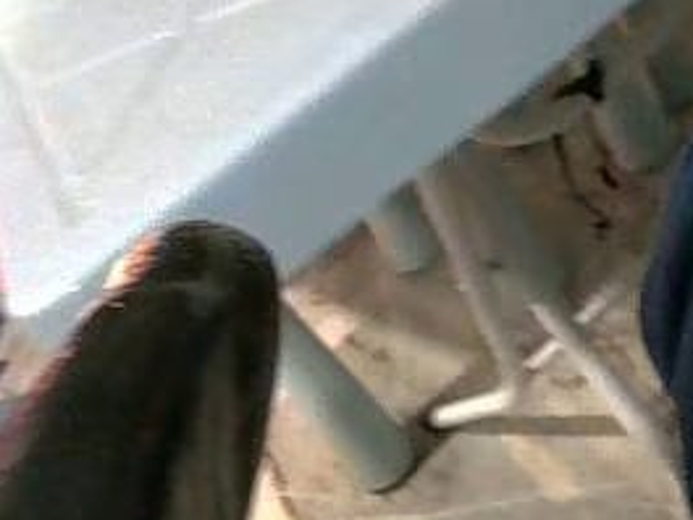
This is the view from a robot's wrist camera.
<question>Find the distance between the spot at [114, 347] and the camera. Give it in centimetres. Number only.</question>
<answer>7.6</answer>
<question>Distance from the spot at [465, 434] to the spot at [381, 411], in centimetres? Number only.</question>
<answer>10.1</answer>
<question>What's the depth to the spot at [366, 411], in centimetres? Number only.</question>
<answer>111.3</answer>
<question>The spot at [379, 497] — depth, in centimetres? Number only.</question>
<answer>116.8</answer>
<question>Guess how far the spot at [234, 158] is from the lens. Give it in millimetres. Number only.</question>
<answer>310</answer>
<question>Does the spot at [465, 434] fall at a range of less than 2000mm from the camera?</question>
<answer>Yes.</answer>
